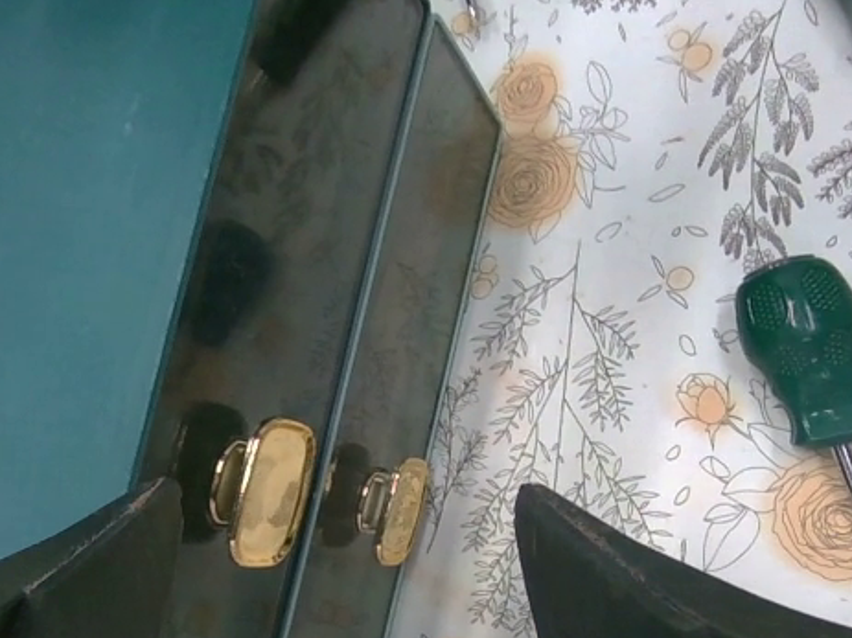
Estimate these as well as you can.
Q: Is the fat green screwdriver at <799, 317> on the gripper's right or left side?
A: right
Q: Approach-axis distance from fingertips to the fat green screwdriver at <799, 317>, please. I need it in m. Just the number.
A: 0.081
